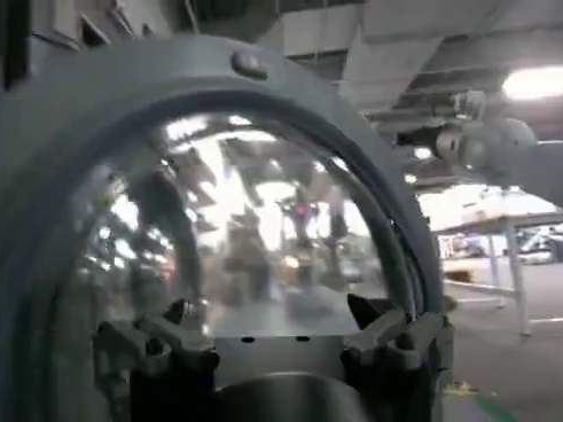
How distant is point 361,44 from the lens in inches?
205.18

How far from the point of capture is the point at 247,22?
16.522 ft

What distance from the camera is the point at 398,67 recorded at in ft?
18.992

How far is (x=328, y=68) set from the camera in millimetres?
6332

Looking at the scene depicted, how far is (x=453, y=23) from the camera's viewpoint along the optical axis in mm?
4817

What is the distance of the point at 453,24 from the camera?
484.2 centimetres

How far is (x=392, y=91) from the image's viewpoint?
656.8cm
